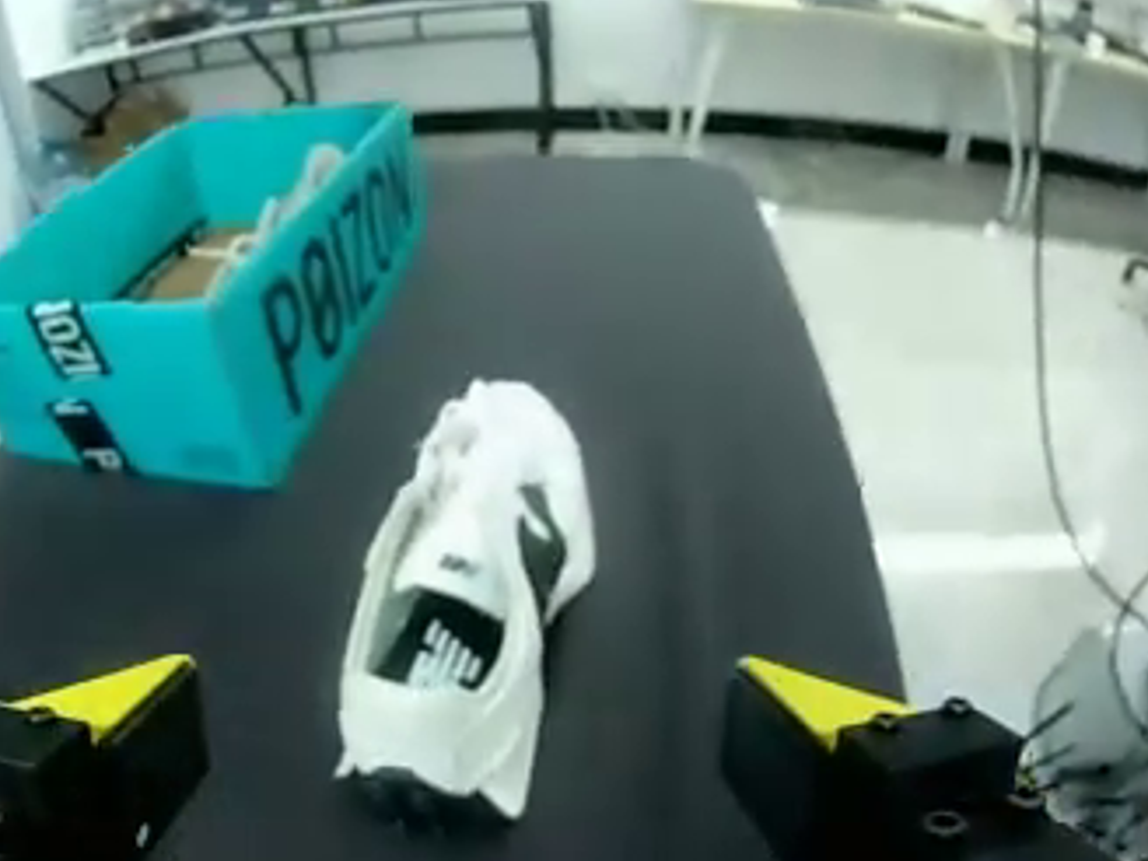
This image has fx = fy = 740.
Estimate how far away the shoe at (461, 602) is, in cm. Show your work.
True size ≈ 8.8 cm
Endpoints: (366, 574), (545, 627)
Size in the image = √((545 − 366)² + (627 − 574)²) = 187 px
Depth = focal length × true size ÷ size in the image = 740 × 8.8 ÷ 187 = 34.8 cm
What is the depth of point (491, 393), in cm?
46.4
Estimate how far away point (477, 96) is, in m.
3.12
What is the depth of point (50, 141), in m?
2.92
